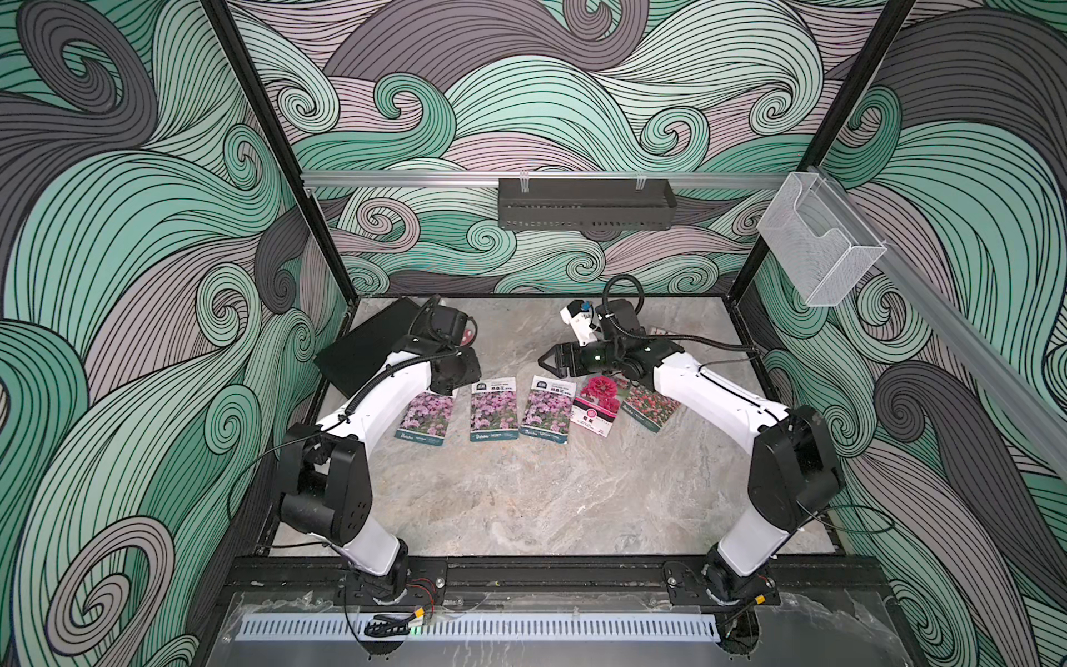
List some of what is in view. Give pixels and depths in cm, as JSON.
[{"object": "black base rail", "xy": [247, 582], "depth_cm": 75.5}, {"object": "white slotted cable duct", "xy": [293, 628], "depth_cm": 71.1}]
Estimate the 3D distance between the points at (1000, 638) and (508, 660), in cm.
72.5
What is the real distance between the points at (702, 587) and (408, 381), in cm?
65.4
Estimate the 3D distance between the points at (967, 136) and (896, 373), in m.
0.398
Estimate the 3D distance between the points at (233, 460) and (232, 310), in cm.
28.6
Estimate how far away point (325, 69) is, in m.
0.807
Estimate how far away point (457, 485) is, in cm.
87.3
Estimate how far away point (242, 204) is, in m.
0.798
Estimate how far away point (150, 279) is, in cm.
60.7
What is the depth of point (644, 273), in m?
1.228
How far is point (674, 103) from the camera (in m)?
0.862
